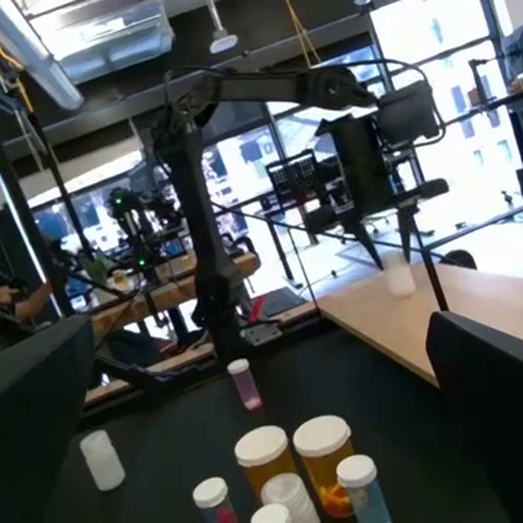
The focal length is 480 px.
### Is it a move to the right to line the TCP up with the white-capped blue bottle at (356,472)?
Yes

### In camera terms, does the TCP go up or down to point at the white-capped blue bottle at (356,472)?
Down

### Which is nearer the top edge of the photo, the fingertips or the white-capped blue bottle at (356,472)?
The fingertips

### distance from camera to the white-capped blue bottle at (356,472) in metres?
0.318m

